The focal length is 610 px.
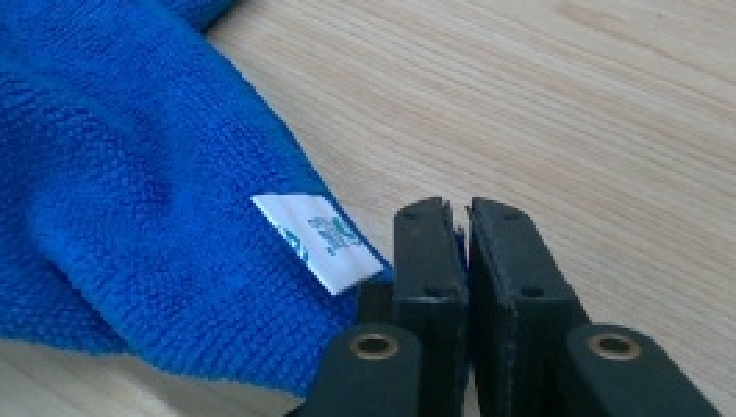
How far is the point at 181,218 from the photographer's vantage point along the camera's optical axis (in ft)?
0.393

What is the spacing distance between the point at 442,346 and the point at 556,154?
0.091 m

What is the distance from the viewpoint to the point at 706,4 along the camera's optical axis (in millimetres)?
176

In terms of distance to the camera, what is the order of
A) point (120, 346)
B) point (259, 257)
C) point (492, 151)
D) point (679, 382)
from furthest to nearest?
point (492, 151), point (120, 346), point (259, 257), point (679, 382)

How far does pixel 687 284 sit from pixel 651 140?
41 mm

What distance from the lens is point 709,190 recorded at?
0.463 ft

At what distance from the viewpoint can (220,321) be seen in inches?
3.94

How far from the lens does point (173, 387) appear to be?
0.133 metres

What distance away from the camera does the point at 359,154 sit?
162 millimetres

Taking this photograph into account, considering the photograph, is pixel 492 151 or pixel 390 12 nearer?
pixel 492 151

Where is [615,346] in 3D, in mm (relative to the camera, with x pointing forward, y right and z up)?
(70, 29, -16)

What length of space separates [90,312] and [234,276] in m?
0.031

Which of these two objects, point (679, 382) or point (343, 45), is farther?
point (343, 45)

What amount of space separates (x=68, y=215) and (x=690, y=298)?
0.130 meters

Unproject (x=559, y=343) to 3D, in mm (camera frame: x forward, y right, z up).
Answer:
(72, 23, -16)

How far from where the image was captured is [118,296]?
0.345 ft

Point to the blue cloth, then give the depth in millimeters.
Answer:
(26, 157), 120 millimeters

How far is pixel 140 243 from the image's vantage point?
116 mm
